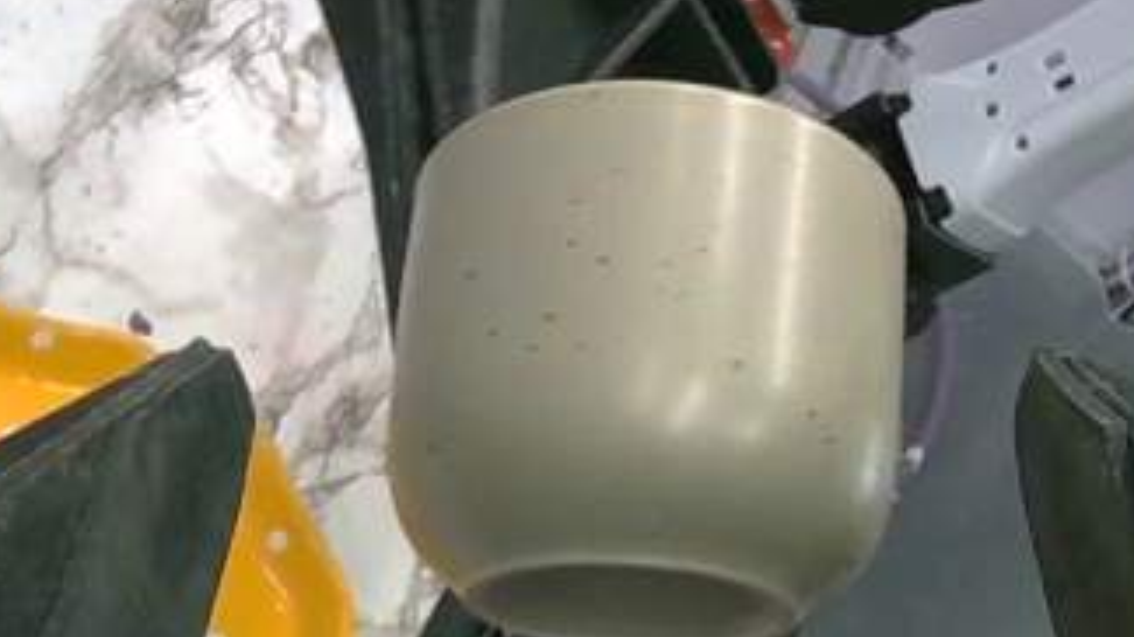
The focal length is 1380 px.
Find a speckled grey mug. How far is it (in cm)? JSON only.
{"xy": [652, 299], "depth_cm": 14.8}
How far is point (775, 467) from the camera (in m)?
0.149
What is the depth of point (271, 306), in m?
0.506
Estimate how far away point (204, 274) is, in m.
0.494
